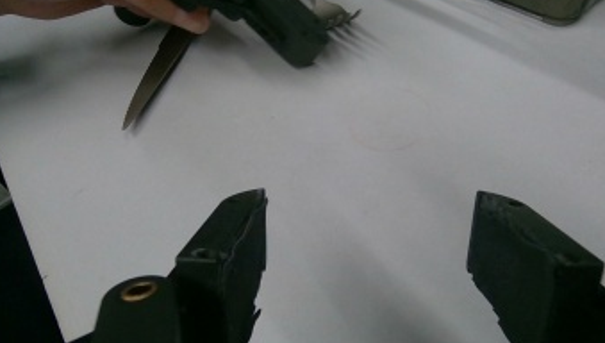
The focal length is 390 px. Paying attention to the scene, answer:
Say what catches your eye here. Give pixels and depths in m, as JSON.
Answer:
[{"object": "knife", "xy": [156, 72], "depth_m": 0.249}, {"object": "fork", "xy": [331, 9], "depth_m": 0.235}]

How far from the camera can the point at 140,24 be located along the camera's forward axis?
27.8cm

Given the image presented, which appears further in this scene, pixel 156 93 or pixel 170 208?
pixel 156 93

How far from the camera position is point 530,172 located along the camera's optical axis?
14.9 cm

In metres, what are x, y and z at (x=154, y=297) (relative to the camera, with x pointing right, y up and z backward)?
(-0.024, -0.021, -0.065)

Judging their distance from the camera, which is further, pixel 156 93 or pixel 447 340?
pixel 156 93

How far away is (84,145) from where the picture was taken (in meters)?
0.230

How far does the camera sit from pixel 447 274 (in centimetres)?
13.6

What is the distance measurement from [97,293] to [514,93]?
0.676ft

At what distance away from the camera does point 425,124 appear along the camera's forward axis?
0.579 ft

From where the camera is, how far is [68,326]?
166mm

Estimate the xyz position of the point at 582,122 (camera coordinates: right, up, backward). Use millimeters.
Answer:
(118, 21, -155)

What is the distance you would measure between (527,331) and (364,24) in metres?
0.198

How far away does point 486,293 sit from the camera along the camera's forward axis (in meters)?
0.086

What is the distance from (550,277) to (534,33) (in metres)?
0.172

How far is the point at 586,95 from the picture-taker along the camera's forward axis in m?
0.162

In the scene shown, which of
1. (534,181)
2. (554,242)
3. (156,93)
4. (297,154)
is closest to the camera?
(554,242)

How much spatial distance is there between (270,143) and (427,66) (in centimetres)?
8.9
